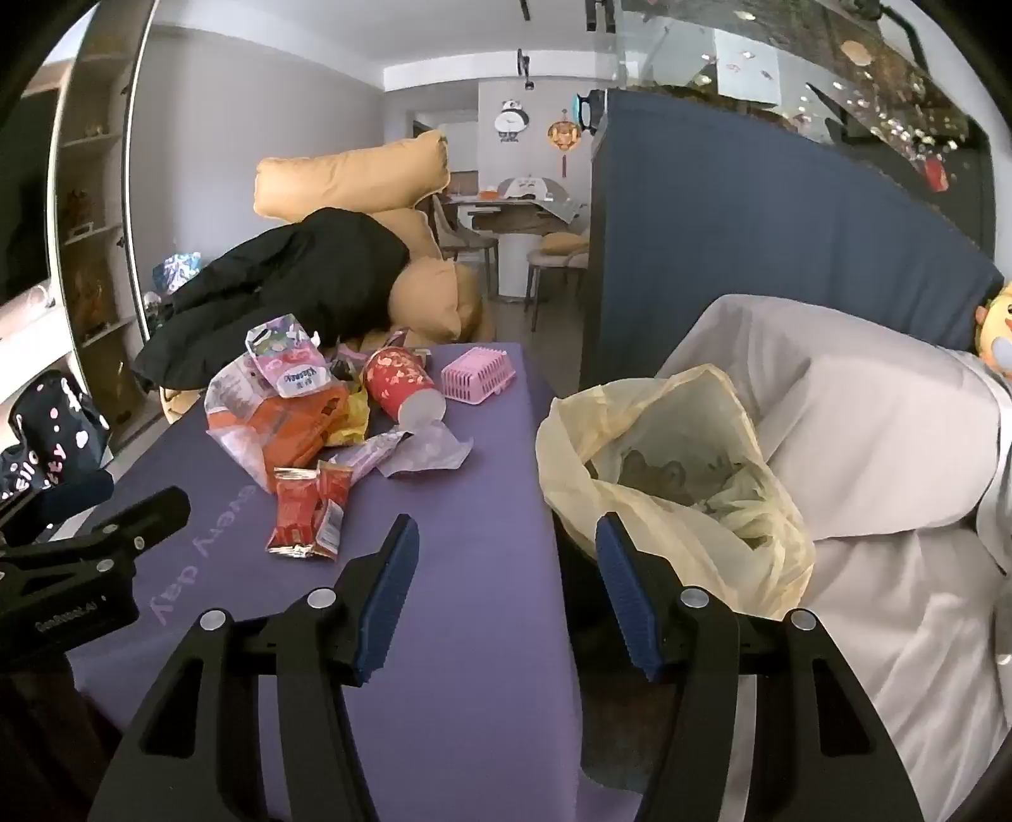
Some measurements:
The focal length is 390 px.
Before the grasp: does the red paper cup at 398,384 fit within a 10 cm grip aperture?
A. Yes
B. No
A
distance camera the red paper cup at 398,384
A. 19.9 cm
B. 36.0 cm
B
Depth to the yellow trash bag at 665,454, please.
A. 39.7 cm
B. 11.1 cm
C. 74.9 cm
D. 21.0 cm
A
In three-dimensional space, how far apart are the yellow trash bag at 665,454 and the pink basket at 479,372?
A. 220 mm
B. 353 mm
A
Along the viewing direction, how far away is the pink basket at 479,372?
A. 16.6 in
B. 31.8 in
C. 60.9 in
A
